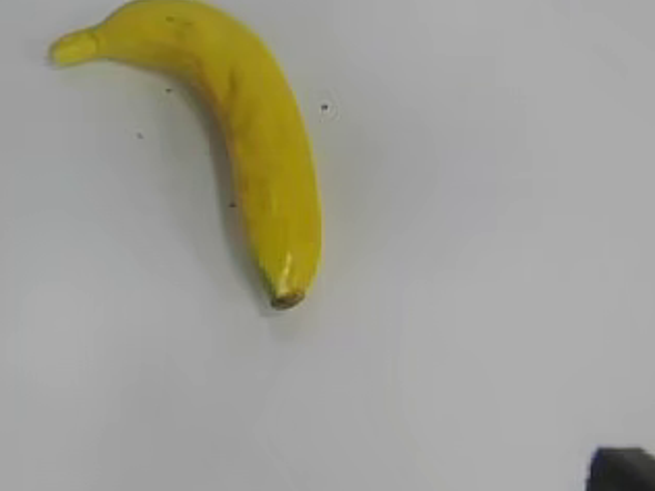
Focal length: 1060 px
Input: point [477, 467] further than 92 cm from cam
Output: no
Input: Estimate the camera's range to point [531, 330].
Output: about 42.3 cm
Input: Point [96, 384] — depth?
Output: about 41.4 cm
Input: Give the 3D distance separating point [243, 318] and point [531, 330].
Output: about 11.2 cm
